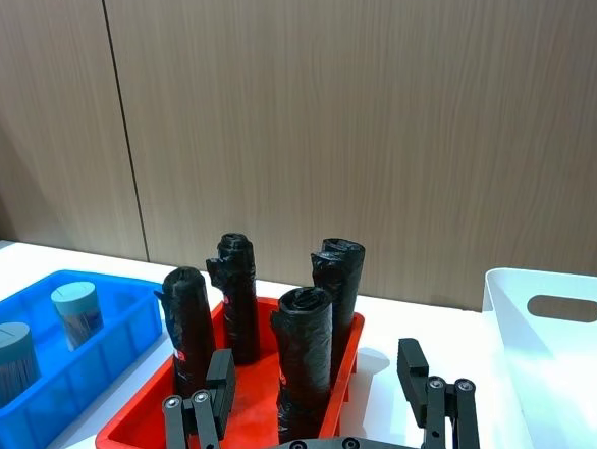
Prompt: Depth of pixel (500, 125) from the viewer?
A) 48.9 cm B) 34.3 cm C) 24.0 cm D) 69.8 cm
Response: A)

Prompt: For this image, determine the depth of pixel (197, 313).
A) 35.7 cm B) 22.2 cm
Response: A)

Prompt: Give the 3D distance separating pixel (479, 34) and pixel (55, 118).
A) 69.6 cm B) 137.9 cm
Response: A)

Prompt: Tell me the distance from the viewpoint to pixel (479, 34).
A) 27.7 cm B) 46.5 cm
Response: B)

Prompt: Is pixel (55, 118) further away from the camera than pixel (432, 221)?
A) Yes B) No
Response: A)

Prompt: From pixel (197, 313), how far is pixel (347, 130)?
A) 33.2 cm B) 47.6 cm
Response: A)

